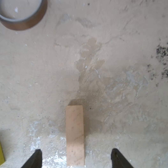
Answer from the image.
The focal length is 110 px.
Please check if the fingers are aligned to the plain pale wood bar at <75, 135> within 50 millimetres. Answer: yes
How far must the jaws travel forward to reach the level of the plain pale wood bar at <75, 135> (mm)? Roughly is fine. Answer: 48 millimetres
